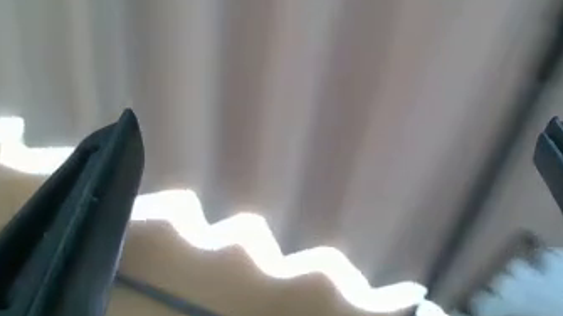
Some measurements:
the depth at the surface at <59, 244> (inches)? roughly 6.2 inches
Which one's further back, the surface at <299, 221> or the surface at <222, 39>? the surface at <299, 221>
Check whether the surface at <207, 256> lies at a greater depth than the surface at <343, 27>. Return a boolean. true
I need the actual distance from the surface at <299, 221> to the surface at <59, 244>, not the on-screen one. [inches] roughly 36.9 inches
